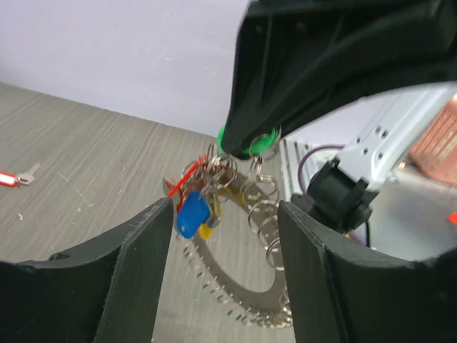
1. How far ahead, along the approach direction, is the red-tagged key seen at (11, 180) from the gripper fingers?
177 mm
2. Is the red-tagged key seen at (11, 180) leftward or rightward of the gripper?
Left
